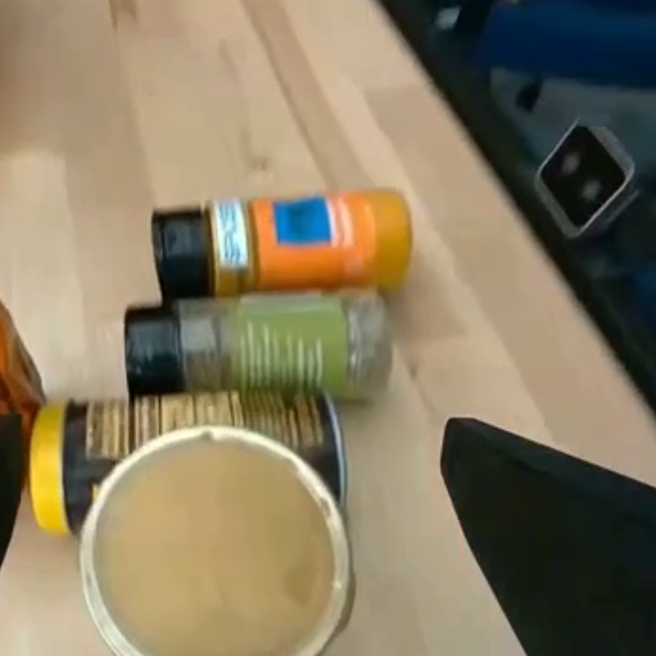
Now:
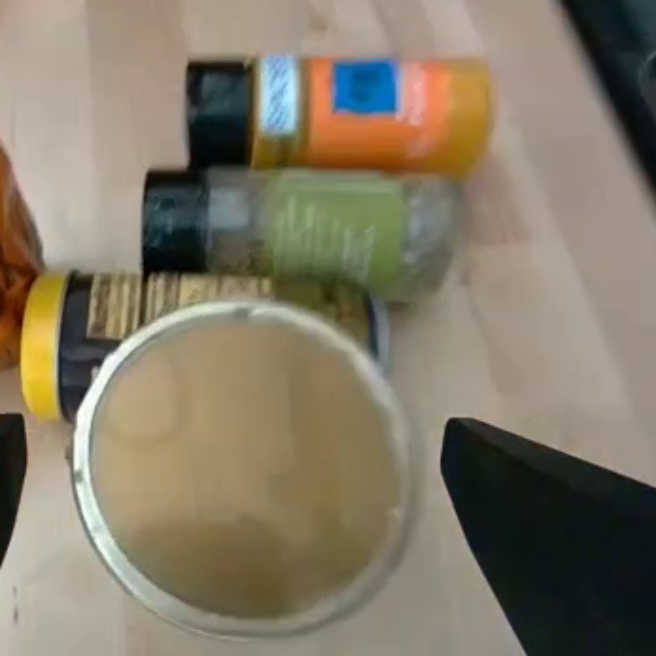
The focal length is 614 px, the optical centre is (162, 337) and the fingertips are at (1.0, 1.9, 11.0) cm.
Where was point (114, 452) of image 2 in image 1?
[114, 558]
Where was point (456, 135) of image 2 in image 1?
[383, 252]
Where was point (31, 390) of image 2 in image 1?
[41, 508]
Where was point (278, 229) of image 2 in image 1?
[241, 349]
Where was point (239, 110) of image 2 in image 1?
[198, 250]
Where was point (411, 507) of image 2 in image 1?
[350, 577]
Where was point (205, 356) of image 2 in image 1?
[180, 474]
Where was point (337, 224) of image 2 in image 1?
[290, 339]
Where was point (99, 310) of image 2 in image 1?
[95, 434]
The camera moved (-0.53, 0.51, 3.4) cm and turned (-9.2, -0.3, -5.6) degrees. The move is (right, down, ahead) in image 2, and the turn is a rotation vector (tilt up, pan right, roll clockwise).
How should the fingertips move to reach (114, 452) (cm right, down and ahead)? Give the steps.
Same point in image 1: (114, 558)
Lens distortion: small
With the camera's turn undone = (114, 558) rotated by (9.2, 0.3, 5.6) degrees = (103, 447)
Parallax in x = 103 - 114 = -11 px
Pixels from centre = 103 - 162 = -59 px
Depth = (focal length * move right - pixels from centre * move ahead) / parallax = (614 * (-0.53) - (-59) * 3.4) / (-11) = (-325.42 - (-200.6)) / (-11) = -124.82 / (-11) = 11.3 cm
Right of the camera = (x - centre x) * depth / focal length = (114 - 162) * 11.3 / 614 = -0.9 cm
Down from the camera = (y - centre y) * depth / focal length = (452 - 337) * 11.3 / 614 = 2.1 cm
Offset = (right, down, depth) - fingertips = (-0.9, 2.1, 11.3) - (1.0, 1.9, 11.0) = (-1.9, 0.2, 0.3) cm
Between the fingers? yes
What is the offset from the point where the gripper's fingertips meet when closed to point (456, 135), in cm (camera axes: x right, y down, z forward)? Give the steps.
Same point in image 1: (383, 252)
Lens distortion: small
With the camera's turn undone = (383, 252) rotated by (9.2, 0.3, 5.6) degrees = (406, 172)
Parallax in x = 406 - 456 = -50 px
Pixels from centre = 406 - 162 = 244 px
Depth = (focal length * move right - pixels from centre * move ahead) / parallax = (614 * (-0.53) - 244 * 3.4) / (-50) = (-325.42 - 829.6) / (-50) = -1155.02 / (-50) = 23.1 cm
Right of the camera = (x - centre x) * depth / focal length = (456 - 162) * 23.1 / 614 = 11.1 cm
Down from the camera = (y - centre y) * depth / focal length = (135 - 337) * 23.1 / 614 = -7.6 cm
Offset = (right, down, depth) - fingertips = (11.1, -7.6, 23.1) - (1.0, 1.9, 11.0) = (10.1, -9.5, 12.1) cm
Between the fingers? no
